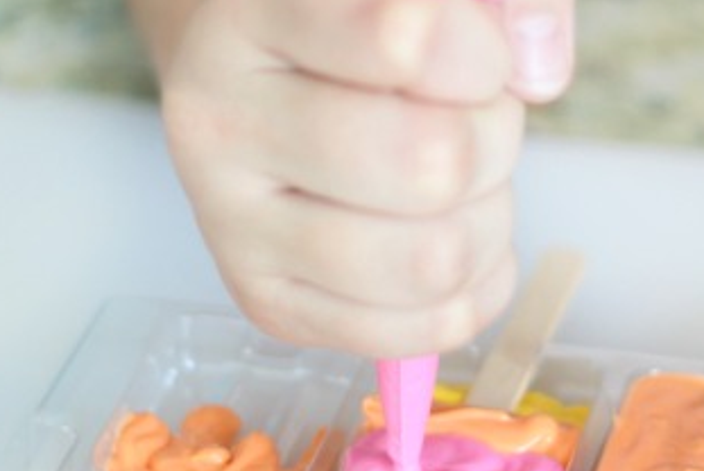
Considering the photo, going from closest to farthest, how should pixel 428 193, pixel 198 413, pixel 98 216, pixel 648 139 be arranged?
pixel 428 193
pixel 198 413
pixel 98 216
pixel 648 139

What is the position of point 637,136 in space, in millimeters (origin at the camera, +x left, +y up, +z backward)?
(-121, 42, -910)

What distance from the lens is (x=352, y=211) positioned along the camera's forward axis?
20.6 inches

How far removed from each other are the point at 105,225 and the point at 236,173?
0.66ft

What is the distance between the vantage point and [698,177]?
0.74 m

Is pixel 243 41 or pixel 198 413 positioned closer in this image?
pixel 243 41

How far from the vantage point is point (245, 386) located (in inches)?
25.3

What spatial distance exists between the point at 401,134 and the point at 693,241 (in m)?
0.25

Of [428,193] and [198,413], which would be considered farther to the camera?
[198,413]

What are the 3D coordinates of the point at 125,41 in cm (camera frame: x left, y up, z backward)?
(10, 9, -96)

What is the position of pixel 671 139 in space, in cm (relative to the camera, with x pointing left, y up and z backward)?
(-13, 4, -90)

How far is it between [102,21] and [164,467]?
17.4 inches

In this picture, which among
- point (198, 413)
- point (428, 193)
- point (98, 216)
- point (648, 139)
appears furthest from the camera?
point (648, 139)

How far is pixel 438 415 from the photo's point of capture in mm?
600

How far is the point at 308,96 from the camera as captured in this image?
20.0 inches

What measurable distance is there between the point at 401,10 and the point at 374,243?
3.1 inches

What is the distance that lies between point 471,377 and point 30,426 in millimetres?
128

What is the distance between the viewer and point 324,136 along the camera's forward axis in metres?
0.51

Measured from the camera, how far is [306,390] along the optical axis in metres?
0.64

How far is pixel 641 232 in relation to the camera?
716 millimetres

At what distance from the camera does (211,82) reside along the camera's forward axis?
0.53 m

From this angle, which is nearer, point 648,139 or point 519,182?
point 519,182

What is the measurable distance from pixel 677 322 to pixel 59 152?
234 millimetres
